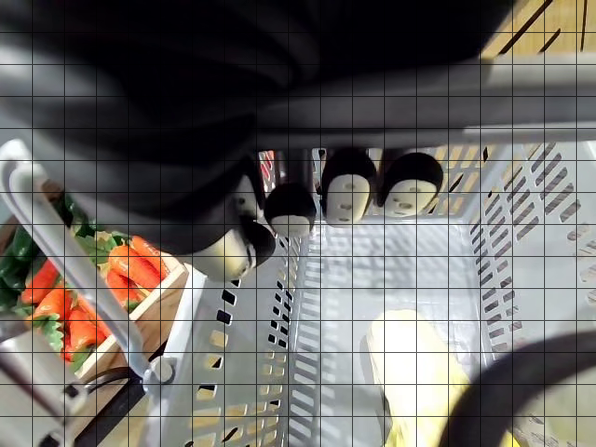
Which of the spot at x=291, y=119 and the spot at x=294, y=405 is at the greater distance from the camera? The spot at x=294, y=405
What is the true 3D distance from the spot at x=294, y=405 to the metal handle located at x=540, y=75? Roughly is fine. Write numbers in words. Three hundred forty-three millimetres
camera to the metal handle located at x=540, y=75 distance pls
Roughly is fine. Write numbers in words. Fifty-two millimetres
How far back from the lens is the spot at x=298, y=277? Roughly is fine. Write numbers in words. Three hundred fifty-six millimetres
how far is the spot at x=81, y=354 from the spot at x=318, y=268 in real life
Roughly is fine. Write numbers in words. Three hundred fifty-four millimetres
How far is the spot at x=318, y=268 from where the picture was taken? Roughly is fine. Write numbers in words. Three hundred seventy millimetres
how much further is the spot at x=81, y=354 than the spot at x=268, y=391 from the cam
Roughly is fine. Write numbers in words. One hundred twenty millimetres
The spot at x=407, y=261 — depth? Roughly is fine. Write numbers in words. Three hundred fifty-seven millimetres
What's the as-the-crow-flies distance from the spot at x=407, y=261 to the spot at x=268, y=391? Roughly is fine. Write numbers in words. Two hundred twenty-three millimetres
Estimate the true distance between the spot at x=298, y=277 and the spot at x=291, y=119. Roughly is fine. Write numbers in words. Three hundred two millimetres
